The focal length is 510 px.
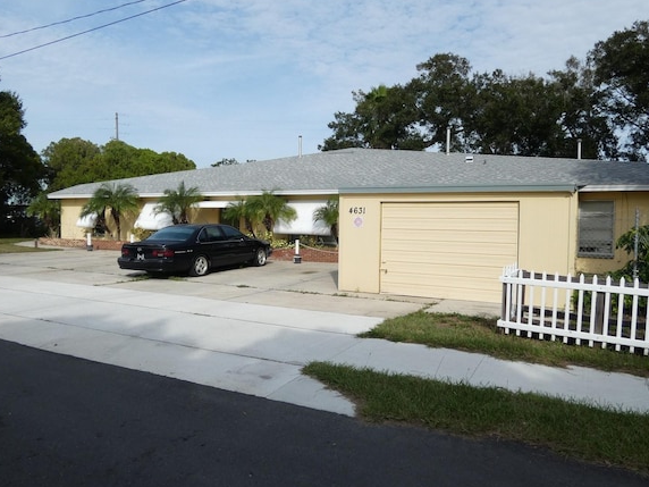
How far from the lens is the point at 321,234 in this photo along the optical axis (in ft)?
62.6

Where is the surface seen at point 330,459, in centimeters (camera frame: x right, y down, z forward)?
(4, 155, 366)

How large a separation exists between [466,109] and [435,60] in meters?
4.89

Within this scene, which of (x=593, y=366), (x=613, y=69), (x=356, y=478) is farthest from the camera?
(x=613, y=69)

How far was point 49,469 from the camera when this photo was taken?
345 cm

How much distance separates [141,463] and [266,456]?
0.87 meters

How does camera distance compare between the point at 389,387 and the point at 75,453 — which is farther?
the point at 389,387

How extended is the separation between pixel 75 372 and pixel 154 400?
4.59 ft

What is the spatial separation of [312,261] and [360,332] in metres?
10.8

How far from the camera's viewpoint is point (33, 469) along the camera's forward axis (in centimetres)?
345

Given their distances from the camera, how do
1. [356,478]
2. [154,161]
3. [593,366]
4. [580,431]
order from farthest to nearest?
[154,161] > [593,366] > [580,431] > [356,478]

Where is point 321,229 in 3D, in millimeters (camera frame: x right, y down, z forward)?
(-110, -505, 18780)

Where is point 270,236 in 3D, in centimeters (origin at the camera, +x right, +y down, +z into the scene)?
(-214, -27, 2008)

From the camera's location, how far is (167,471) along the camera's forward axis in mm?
3455

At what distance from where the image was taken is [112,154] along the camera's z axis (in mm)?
42772

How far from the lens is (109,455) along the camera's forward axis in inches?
144

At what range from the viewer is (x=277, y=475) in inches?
135

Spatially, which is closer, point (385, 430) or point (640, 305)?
point (385, 430)

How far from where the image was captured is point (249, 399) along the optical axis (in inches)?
190

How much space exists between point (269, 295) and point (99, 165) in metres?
35.8

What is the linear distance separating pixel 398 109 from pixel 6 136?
1099 inches

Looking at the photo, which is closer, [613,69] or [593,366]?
[593,366]

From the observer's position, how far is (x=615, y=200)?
44.5ft
